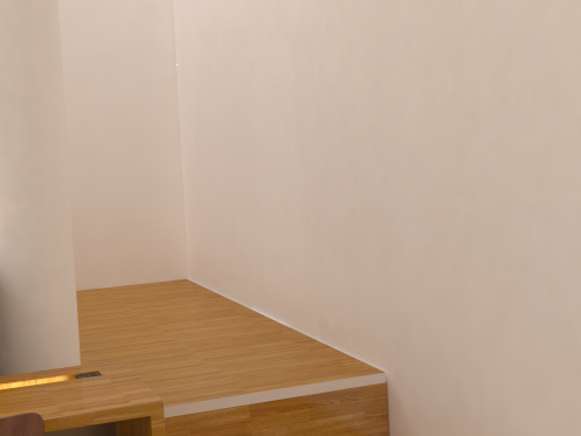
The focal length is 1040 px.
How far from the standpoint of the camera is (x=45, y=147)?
478 cm

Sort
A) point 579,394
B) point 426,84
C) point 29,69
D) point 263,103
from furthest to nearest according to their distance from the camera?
1. point 263,103
2. point 29,69
3. point 426,84
4. point 579,394

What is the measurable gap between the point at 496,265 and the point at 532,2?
1.01 meters

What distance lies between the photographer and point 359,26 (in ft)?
16.1

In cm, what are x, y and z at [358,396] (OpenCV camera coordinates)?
(32, 84, 490)

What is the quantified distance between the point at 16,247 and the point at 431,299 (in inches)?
73.7

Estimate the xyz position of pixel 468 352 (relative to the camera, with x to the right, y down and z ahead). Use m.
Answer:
(0.72, 0.54, 4.18)

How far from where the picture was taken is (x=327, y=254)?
553 cm

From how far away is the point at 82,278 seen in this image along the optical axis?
26.5 ft

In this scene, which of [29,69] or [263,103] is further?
[263,103]

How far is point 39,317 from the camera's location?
4.80 metres

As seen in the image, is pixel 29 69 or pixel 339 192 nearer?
pixel 29 69

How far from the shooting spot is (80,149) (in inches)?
315

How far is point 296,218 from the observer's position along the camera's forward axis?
5.94m

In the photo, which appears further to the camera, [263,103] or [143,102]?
[143,102]

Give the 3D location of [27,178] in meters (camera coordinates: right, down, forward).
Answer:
(-1.18, -0.18, 4.74)

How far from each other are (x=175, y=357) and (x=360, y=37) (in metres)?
1.95

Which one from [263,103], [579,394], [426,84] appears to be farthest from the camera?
[263,103]

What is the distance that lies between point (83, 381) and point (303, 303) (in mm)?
2010

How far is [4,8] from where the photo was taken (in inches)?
183

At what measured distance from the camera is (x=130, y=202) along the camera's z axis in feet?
26.8

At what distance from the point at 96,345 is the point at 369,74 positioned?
2.31 m

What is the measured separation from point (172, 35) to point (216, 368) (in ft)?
12.2
